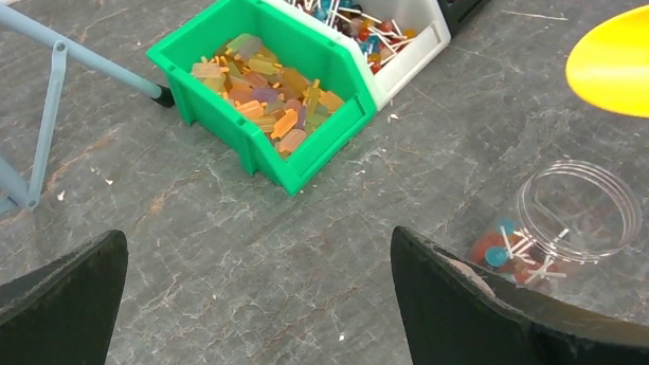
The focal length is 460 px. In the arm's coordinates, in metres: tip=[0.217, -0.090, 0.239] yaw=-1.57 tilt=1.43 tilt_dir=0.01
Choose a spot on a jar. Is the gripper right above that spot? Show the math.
Jar: at (563, 227)
Going straight down, the gripper lands at: (286, 364)
Offset right in the picture ≈ 0.237 m
Offset up in the picture ≈ 0.101 m
Picture right, in the arm's axes = (cos(yaw), sin(yaw)) = (cos(-1.57), sin(-1.57)) = (0.001, -1.000)
Picture up, in the arm's axes = (-sin(yaw), cos(yaw)) = (1.000, 0.001)
Move = offset right × picture right + offset up × picture up = 0.237 × (0.001, -1.000) + 0.101 × (1.000, 0.001) = (0.101, -0.237) m
Target = tip + move = (0.217, -0.090) + (0.101, -0.237) = (0.318, -0.327) m
Length of the move = √(0.101² + (-0.237)²) = 0.258 m
Lined up (within 0.02 m)? 0.258 ≥ 0.02, so no
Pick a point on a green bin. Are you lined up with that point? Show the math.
Green bin: at (272, 101)
Going straight down, the gripper lands at: (286, 364)
Offset right in the picture ≈ -0.004 m
Offset up in the picture ≈ 0.240 m
Picture right, in the arm's axes = (cos(yaw), sin(yaw)) = (cos(-1.57), sin(-1.57)) = (0.001, -1.000)
Picture up, in the arm's axes = (-sin(yaw), cos(yaw)) = (1.000, 0.001)
Move = offset right × picture right + offset up × picture up = -0.004 × (0.001, -1.000) + 0.240 × (1.000, 0.001) = (0.240, 0.004) m
Target = tip + move = (0.217, -0.090) + (0.240, 0.004) = (0.457, -0.086) m
Length of the move = √(0.240² + 0.004²) = 0.240 m
Lined up (within 0.02 m)? 0.240 ≥ 0.02, so no
